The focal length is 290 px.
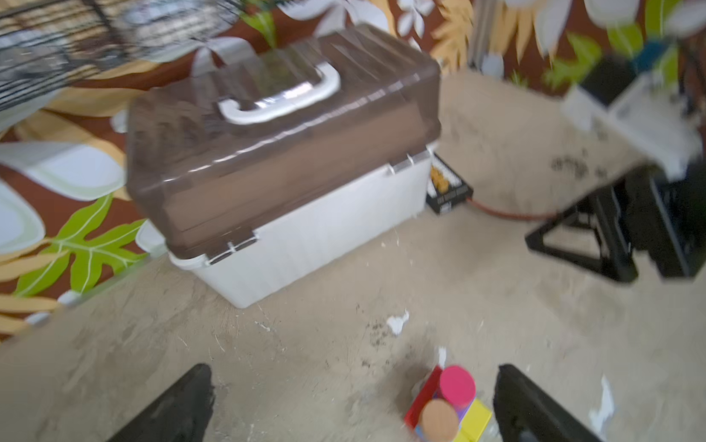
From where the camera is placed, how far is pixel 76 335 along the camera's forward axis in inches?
15.61

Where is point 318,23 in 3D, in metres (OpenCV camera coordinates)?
(-0.055, -0.296, 0.459)

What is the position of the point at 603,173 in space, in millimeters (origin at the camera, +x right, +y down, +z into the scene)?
(409, -73, 467)

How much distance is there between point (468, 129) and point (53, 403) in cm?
73.6

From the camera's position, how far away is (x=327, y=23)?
46.8 cm

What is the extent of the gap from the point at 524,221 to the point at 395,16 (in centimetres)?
41.8

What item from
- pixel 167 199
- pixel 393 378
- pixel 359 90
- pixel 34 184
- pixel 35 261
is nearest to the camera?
pixel 167 199

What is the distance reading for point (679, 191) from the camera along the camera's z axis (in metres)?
0.19

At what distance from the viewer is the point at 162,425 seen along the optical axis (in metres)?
0.07

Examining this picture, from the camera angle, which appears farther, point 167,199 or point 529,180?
point 529,180

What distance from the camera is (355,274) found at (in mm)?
406

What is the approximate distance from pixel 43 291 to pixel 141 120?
357 millimetres

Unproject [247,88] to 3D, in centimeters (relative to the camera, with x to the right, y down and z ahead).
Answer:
(-11.0, -12.9, 29.9)

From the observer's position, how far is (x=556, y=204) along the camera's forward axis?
440mm

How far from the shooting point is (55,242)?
40.5 cm

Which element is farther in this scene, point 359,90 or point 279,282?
point 279,282

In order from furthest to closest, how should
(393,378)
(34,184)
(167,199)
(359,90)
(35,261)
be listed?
(35,261)
(34,184)
(393,378)
(359,90)
(167,199)

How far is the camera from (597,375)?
30.6 cm

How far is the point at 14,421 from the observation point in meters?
0.34

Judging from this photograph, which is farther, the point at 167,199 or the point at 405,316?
the point at 405,316

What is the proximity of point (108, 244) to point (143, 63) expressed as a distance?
267 millimetres

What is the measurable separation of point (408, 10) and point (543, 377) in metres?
0.60

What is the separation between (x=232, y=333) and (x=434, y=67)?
14.96 inches
